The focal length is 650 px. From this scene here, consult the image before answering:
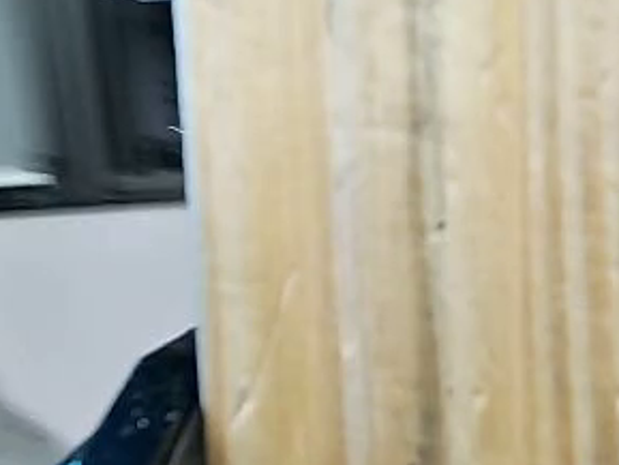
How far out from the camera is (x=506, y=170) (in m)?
0.064

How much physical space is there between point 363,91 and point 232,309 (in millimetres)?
26

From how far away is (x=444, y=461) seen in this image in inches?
2.52

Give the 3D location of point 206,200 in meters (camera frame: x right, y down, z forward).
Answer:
(-0.010, -0.003, 0.072)

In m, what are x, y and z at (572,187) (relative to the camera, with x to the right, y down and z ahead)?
(0.027, -0.005, 0.063)

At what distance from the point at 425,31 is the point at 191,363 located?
0.044 m

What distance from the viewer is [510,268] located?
0.064 meters

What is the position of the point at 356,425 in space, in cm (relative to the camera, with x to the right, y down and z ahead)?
(0.5, 2.0, 6.6)

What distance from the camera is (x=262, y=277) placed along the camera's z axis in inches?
2.71

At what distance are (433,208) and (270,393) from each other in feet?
0.083

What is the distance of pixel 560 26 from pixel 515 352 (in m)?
0.034

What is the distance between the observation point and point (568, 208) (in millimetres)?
63

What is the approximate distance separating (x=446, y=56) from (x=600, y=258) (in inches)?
1.02

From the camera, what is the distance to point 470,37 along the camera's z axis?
0.215 ft

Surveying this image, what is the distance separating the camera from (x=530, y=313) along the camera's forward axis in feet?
0.207

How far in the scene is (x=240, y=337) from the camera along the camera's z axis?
6.9 cm

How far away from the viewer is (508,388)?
63 mm
